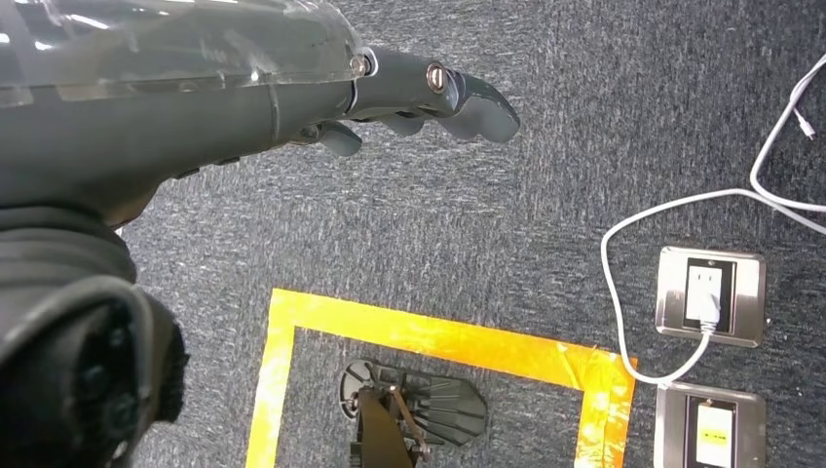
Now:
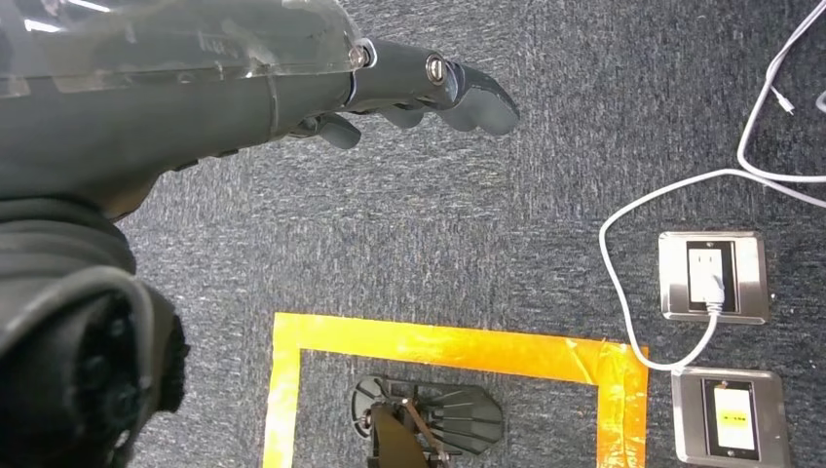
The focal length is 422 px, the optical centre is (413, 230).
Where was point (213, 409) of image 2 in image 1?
[206, 375]
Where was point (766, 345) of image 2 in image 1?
[755, 368]
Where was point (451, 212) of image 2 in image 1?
[456, 205]
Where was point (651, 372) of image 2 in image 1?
[637, 384]
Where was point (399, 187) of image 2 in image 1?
[406, 176]
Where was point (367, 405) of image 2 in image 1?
[355, 388]
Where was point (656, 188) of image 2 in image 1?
[663, 201]
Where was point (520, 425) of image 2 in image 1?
[503, 422]
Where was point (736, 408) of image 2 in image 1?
[718, 426]
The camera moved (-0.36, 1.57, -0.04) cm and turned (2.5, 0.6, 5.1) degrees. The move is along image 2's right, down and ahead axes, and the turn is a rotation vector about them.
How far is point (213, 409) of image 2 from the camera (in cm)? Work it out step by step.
Match in image 1: (206, 375)
Lens distortion: small
Without the rotation = (206, 375) rotated by (-2.5, -0.6, -5.1) degrees = (212, 415)
Shift in y = 415 − 409 = 6 px, too small to triangulate
Depth by eye ≈ 94.4 cm
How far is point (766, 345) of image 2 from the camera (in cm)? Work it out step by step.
Match in image 1: (755, 368)
Lens distortion: small
Without the rotation = (755, 368) rotated by (-2.5, -0.6, -5.1) degrees = (764, 356)
Shift in y = 356 − 345 = 11 px
Pixels from centre = 356 − 230 = 126 px
Depth = (focal length × move down − pixels from centre × move ahead) ÷ shift = (422 × 1.57 − 126 × (-0.04)) ÷ 11 = (662.54 − (-5.04)) ÷ 11 = 667.58 ÷ 11 = 60.7 cm
